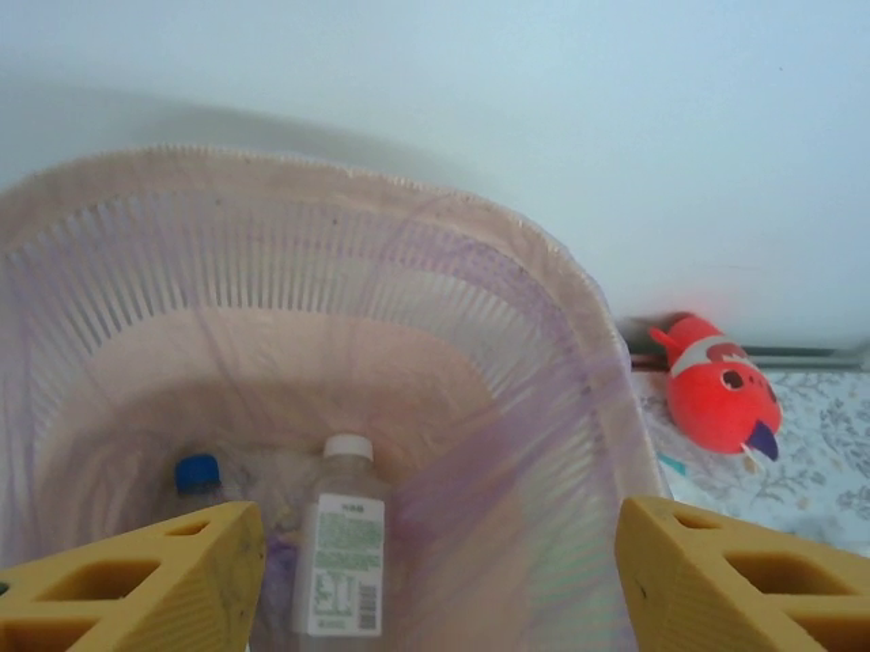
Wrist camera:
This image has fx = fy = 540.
Straight-line distance, the blue cap at (197, 472) to the red toy at (723, 404): forty-seven centimetres.
To grasp the red toy, the gripper must open about ten centimetres.
In camera coordinates, the bottle at (340, 569) has a depth of thirty-seven centimetres.
The red toy and the blue cap at (197, 472) differ in depth, and the closer of them is the blue cap.
